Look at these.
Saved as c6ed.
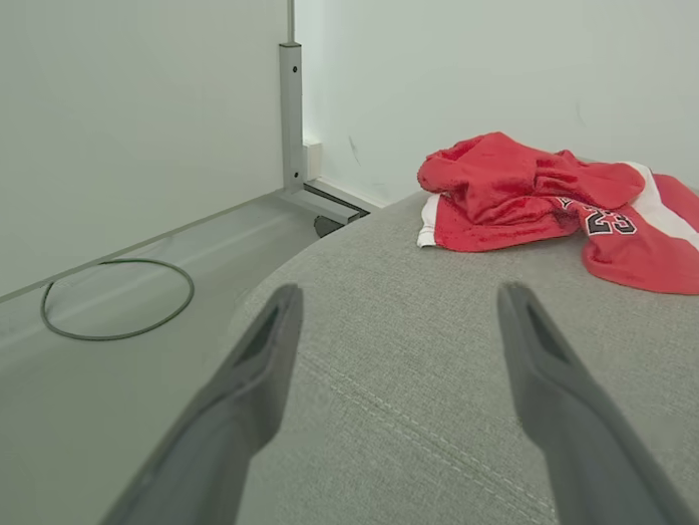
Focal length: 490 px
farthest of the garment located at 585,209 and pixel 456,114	Pixel 456,114.
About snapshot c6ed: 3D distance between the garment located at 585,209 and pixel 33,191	732 mm.
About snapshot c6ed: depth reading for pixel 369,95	997 mm.
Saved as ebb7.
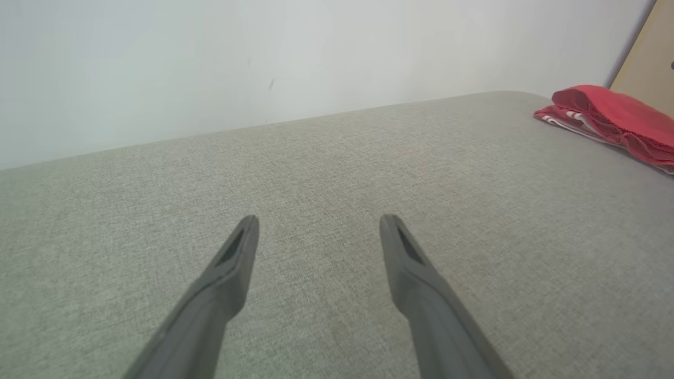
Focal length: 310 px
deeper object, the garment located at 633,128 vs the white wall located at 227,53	The white wall.
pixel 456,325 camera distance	68 mm.
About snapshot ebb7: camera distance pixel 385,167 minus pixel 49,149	-101 mm.
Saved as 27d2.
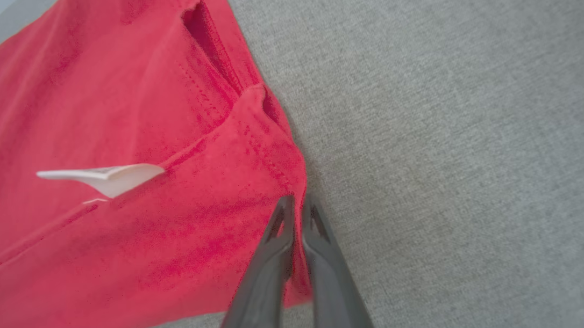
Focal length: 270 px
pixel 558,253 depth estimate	87 mm.
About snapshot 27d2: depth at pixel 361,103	120 mm.
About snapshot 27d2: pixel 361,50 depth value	127 mm.
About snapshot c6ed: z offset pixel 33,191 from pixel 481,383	455 mm.
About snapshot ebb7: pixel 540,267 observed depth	177 mm.
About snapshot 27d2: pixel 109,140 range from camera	156 mm.
